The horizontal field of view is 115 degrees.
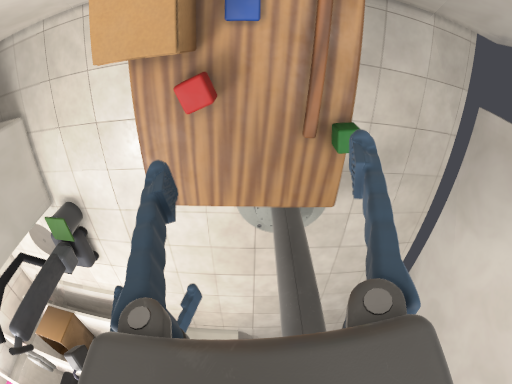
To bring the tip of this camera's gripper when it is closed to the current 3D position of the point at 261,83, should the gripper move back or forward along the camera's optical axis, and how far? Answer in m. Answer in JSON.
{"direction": "forward", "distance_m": 0.255}

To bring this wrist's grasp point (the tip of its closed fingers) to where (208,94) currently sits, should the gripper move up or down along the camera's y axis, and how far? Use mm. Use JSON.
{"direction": "up", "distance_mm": 138}

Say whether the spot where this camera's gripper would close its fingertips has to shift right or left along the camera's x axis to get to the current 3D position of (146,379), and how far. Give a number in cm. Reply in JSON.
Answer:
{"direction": "left", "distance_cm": 2.8}

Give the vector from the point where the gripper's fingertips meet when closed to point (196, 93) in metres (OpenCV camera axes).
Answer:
(-0.099, -0.140, 0.211)

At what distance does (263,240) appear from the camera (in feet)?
5.463

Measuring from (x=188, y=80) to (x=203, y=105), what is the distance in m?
0.049

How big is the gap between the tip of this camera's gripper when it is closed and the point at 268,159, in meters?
0.343

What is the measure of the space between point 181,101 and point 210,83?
6.2 centimetres

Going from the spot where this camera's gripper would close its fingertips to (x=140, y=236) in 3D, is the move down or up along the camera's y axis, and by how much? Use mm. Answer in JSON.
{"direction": "down", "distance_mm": 42}

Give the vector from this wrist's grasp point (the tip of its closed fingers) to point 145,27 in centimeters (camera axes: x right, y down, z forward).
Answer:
(-14.9, -19.9, 9.3)

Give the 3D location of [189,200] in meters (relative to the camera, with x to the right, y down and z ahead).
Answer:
(-0.152, 0.019, 0.569)

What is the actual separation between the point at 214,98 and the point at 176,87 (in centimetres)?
6.7

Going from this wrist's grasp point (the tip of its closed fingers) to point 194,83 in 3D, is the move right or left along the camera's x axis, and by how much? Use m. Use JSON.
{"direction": "left", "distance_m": 0.101}

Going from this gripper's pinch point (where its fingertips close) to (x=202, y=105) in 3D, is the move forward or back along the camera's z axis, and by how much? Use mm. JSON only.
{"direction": "forward", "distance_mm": 223}

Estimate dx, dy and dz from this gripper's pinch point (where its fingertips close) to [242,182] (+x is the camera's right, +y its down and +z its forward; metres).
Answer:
(-0.031, 0.000, 0.369)

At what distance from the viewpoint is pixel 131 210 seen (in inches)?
60.04

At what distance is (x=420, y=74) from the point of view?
1.057 meters

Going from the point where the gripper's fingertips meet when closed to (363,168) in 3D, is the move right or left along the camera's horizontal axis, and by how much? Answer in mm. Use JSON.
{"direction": "right", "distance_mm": 57}

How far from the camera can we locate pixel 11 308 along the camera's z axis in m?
1.718

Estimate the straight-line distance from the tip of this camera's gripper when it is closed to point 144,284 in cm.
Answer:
11.3
